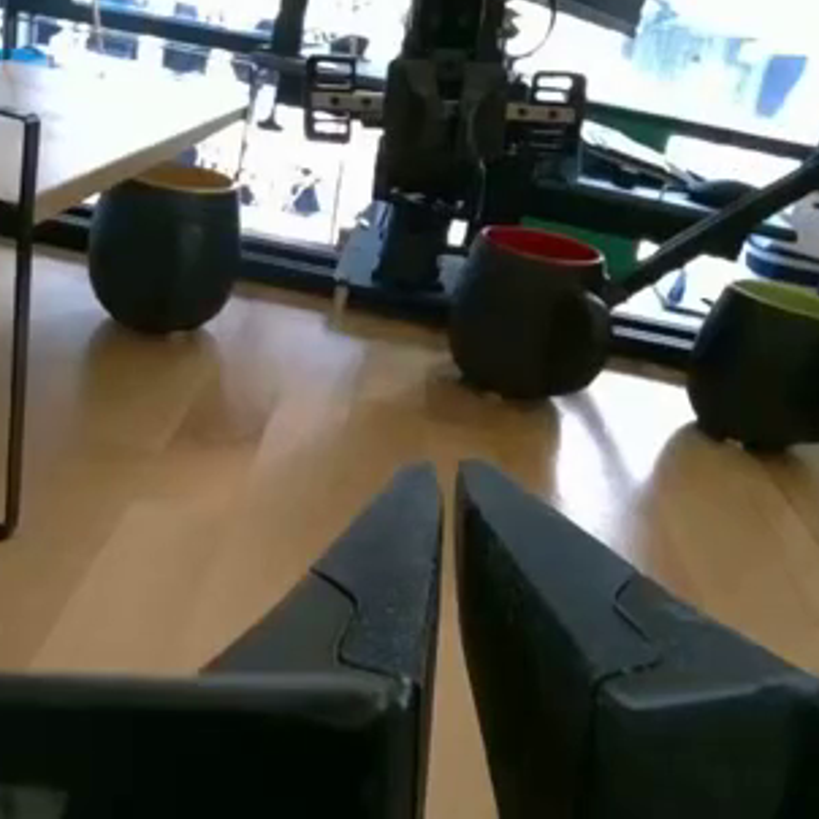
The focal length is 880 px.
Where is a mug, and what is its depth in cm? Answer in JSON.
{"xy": [774, 345], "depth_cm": 59.1}
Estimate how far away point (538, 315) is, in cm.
59.2
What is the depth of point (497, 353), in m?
0.610
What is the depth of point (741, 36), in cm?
333.7
